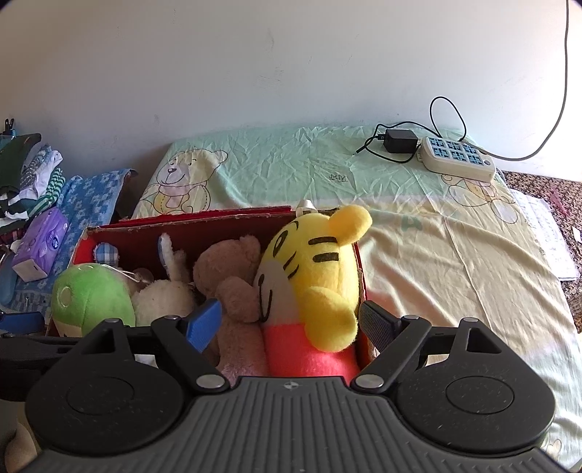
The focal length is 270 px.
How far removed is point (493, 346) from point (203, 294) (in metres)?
0.227

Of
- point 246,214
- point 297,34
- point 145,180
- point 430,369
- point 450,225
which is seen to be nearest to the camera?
point 430,369

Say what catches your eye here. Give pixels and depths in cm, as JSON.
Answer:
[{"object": "white rabbit", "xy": [163, 298], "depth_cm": 21.2}, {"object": "yellow tiger", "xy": [312, 269], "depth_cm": 17.0}, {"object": "power strip", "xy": [456, 158], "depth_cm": 45.0}, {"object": "bed", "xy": [436, 254], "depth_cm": 35.3}]

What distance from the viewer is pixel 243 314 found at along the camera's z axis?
0.623 ft

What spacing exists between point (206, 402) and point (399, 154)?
1.836 feet

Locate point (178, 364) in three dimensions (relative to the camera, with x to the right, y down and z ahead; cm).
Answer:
(-3.0, 3.4, 6.1)

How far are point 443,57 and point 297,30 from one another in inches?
13.00

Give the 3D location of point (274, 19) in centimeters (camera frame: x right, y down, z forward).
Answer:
(-3.6, -41.9, 40.2)

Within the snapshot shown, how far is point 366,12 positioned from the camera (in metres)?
0.385

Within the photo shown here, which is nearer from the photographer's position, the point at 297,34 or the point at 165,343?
the point at 165,343

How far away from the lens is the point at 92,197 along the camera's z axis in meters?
0.506

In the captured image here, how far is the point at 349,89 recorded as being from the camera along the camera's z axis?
52.6 cm

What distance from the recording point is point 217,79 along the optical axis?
498mm

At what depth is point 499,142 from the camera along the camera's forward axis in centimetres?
59.7

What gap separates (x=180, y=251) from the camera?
0.259m

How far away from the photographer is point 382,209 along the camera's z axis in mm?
415

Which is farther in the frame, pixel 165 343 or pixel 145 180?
pixel 145 180

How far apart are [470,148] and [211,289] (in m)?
0.568
